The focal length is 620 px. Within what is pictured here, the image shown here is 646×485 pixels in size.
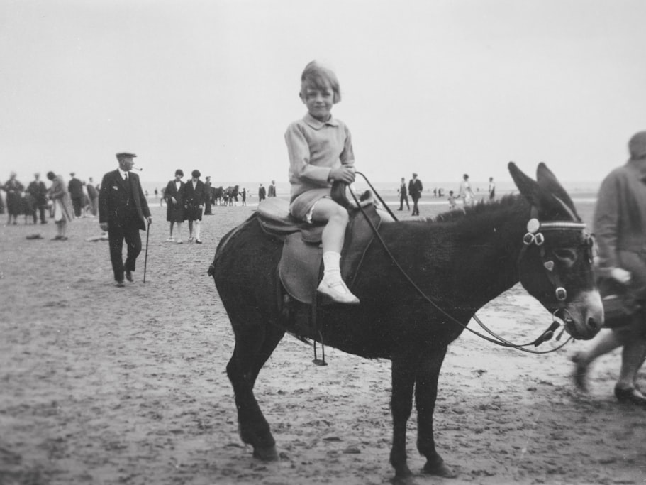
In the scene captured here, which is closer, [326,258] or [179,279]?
[326,258]

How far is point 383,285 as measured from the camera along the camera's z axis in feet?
13.9

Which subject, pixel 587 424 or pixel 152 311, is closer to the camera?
pixel 587 424

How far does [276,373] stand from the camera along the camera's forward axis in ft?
21.3

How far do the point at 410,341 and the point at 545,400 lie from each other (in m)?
2.43

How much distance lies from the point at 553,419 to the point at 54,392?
403 cm

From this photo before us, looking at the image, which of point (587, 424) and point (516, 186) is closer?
point (516, 186)

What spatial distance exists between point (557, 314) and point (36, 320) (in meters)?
5.01

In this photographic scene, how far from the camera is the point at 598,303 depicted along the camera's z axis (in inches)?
150

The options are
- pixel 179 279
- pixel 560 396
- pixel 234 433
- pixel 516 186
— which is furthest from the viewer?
pixel 179 279

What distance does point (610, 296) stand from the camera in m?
5.51

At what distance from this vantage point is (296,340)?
8108 millimetres

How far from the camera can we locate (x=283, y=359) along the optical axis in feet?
23.2

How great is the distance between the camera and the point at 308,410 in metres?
5.46

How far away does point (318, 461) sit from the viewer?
4418 millimetres

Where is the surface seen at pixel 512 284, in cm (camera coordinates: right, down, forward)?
(128, 28, 422)

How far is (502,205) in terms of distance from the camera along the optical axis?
422cm

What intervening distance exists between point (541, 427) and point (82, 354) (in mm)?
4511

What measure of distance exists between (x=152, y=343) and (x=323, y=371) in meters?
2.17

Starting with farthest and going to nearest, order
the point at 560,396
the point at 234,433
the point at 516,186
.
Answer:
1. the point at 560,396
2. the point at 234,433
3. the point at 516,186

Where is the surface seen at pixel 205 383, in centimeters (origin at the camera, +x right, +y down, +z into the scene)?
(-113, 136, 600)

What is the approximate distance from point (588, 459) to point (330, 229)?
253cm

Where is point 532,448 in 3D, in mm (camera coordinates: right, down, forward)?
(1589, 1557, 4721)
